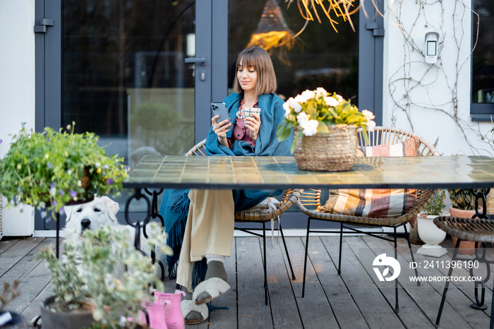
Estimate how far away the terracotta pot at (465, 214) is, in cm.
332.2
